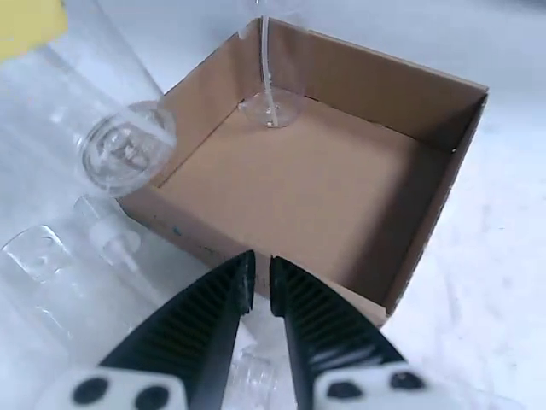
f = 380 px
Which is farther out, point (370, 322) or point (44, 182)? Point (44, 182)
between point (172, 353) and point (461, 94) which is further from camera Point (461, 94)
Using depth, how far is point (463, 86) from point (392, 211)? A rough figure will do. About 8 cm
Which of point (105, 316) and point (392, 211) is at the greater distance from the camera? Point (392, 211)
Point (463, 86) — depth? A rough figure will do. About 21 cm
